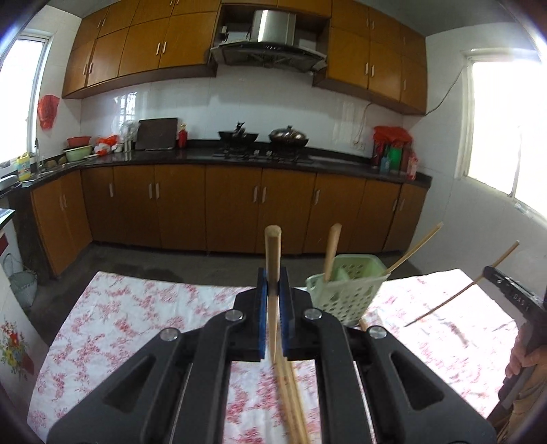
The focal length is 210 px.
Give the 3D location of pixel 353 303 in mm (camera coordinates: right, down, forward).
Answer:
(144, 144, 334)

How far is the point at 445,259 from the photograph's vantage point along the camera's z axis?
1.353m

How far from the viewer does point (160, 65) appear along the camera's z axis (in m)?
1.111

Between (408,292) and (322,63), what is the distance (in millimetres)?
1667

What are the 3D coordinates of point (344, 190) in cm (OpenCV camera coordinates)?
(54.2, -24.3, 151.2)

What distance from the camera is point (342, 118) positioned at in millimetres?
1818

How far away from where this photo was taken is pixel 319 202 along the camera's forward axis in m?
1.529

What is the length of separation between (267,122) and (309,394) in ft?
6.363

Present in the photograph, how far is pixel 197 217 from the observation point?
1462 mm

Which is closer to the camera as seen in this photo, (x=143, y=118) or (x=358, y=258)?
(x=358, y=258)

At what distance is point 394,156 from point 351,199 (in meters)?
0.809

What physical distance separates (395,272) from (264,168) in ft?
4.778

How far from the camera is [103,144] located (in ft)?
4.769

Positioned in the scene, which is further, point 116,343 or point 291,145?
point 291,145

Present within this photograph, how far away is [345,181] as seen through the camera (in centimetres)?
148.0

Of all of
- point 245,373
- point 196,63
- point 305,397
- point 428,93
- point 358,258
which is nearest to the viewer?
point 305,397

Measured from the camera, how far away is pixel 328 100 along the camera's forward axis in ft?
5.685

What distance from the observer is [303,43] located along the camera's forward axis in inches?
57.37

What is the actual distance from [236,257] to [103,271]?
111.5 cm

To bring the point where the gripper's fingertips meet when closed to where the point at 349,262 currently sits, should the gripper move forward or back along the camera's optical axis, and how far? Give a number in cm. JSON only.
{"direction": "forward", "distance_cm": 22.8}

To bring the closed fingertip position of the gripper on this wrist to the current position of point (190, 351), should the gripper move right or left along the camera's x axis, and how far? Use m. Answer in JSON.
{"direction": "left", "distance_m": 0.028}

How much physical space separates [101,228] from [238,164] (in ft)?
4.387

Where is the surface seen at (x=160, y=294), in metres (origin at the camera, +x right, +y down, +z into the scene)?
(-0.244, 0.157, 0.392)

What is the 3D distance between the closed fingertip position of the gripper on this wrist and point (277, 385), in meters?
0.250

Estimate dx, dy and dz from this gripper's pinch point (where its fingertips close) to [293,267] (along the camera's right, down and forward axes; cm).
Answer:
(16.6, 31.6, 148.8)

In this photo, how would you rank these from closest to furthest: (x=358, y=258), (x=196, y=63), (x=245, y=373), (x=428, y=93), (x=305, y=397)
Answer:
(x=305, y=397)
(x=245, y=373)
(x=358, y=258)
(x=196, y=63)
(x=428, y=93)

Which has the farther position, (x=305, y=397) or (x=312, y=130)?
(x=312, y=130)
